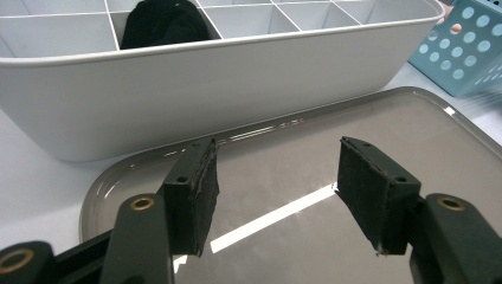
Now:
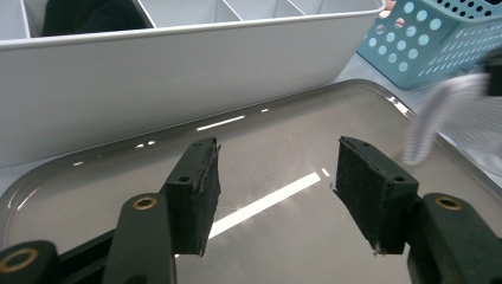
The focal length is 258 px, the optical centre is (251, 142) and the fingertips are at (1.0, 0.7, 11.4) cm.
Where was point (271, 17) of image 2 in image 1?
[321, 27]
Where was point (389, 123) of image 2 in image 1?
[438, 132]
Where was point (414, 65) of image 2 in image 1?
[471, 72]
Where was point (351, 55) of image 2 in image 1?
[402, 63]
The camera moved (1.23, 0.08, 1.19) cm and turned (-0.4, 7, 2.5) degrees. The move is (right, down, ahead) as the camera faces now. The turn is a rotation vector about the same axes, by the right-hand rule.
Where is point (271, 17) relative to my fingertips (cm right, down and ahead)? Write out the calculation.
In image 1: (321, 27)
Lens distortion: small
With the camera's turn undone = (321, 27) rotated by (0.4, -7, -2.5) degrees = (283, 25)
Shift in x = 283 − 271 = 12 px
Pixels from centre = 283 − 251 = 32 px
Depth = (focal length × move right − pixels from centre × move ahead) ÷ shift = (258 × 1.23 − 32 × 1.19) ÷ 12 = (317.34 − 38.08) ÷ 12 = 279.26 ÷ 12 = 23.3 cm
Right of the camera = (x − centre x) × depth ÷ focal length = (271 − 251) × 23.3 ÷ 258 = 1.8 cm
Down from the camera = (y − centre y) × depth ÷ focal length = (17 − 142) × 23.3 ÷ 258 = -11.3 cm
Offset = (right, down, depth) − fingertips = (1.8, -11.3, 23.3) − (1.0, 0.7, 11.4) = (0.8, -12.0, 11.9) cm
Is that point where the fingertips would close? no
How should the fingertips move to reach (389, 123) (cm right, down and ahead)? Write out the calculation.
In image 1: (438, 132)
Lens distortion: small
With the camera's turn undone = (438, 132) rotated by (0.4, -7, -2.5) degrees = (393, 124)
Shift in x = 393 − 389 = 4 px, too small to triangulate
Depth ≈ 23.5 cm
Right of the camera = (x − centre x) × depth ÷ focal length = (389 − 251) × 23.5 ÷ 258 = 12.6 cm
Down from the camera = (y − centre y) × depth ÷ focal length = (123 − 142) × 23.5 ÷ 258 = -1.7 cm
Offset = (right, down, depth) − fingertips = (12.6, -1.7, 23.5) − (1.0, 0.7, 11.4) = (11.6, -2.4, 12.1) cm
Is that point where the fingertips would close? no
